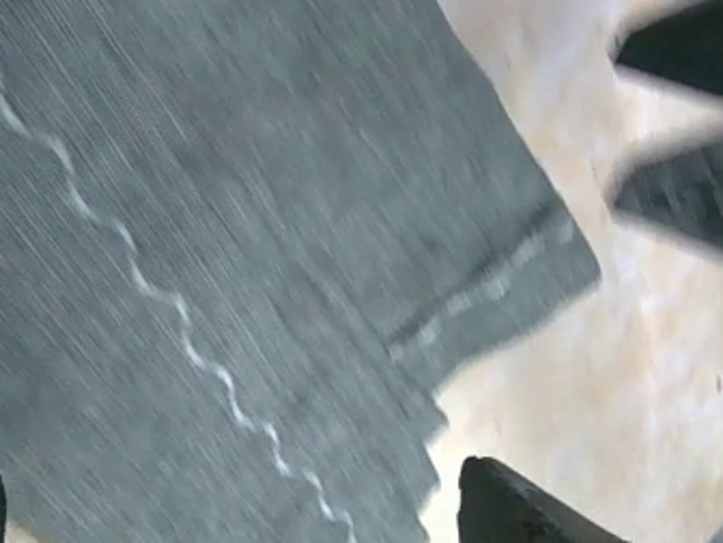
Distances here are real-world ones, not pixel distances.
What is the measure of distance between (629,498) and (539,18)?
206 millimetres

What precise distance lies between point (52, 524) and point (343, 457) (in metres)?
0.086

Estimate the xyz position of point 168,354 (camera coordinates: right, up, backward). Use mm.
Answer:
(-45, -19, -210)

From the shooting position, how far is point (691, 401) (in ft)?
1.371

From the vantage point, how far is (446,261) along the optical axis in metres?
0.262

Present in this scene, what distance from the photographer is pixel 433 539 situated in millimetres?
307

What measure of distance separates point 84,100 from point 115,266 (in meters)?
0.036

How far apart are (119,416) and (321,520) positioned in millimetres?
71

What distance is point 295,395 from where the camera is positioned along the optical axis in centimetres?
23.6

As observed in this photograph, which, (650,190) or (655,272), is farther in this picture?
(655,272)

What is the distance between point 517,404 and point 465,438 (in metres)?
0.028

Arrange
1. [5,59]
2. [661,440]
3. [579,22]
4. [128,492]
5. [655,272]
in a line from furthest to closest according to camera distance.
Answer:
[661,440], [655,272], [579,22], [128,492], [5,59]

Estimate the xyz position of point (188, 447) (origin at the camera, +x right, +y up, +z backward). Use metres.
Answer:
(-0.041, -0.041, -0.213)

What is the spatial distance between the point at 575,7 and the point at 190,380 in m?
0.175

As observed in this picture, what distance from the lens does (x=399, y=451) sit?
0.264m

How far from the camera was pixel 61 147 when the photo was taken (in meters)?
0.189

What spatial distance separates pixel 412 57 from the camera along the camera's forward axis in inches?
9.83

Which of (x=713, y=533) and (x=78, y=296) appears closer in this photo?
(x=78, y=296)

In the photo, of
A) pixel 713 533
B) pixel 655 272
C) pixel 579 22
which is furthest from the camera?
pixel 713 533

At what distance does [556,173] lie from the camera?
12.41 inches

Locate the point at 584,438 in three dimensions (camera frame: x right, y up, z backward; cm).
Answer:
(8.3, -6.4, -36.2)

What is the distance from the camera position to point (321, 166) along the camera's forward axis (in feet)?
0.771

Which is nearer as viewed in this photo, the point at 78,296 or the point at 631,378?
the point at 78,296
